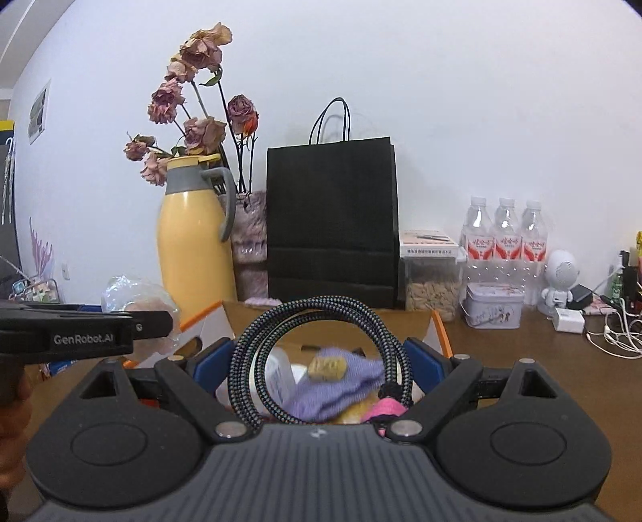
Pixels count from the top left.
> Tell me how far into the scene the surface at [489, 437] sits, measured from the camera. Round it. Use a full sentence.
The camera is separated from the surface at [489, 437] by 5 centimetres.
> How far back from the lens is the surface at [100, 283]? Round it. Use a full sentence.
The surface at [100, 283] appears at a camera distance of 105 centimetres.
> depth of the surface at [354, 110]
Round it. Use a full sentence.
Relative to the camera, the surface at [354, 110] sits at a depth of 58 centimetres.
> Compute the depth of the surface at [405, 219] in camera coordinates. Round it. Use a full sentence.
In camera coordinates, the surface at [405, 219] has a depth of 60 centimetres.
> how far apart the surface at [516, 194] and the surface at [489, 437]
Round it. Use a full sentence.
The direct distance between the surface at [516, 194] and the surface at [489, 437] works out to 62 centimetres.
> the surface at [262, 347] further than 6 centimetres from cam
Yes
